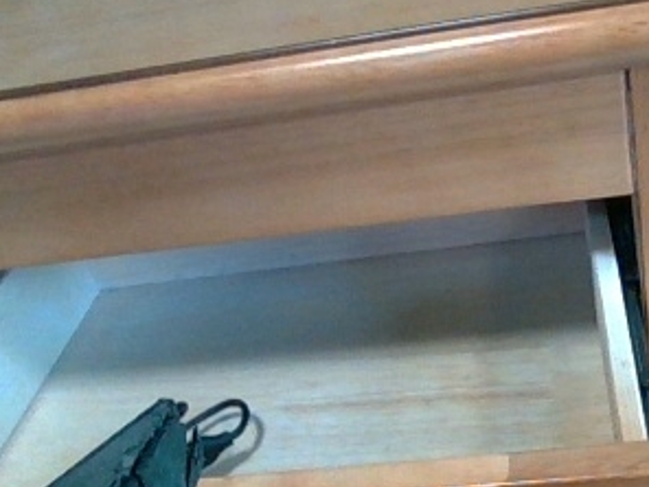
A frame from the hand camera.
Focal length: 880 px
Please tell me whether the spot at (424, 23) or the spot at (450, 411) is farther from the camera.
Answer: the spot at (450, 411)
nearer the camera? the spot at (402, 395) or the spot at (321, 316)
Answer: the spot at (402, 395)
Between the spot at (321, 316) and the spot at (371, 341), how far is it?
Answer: 4.3cm
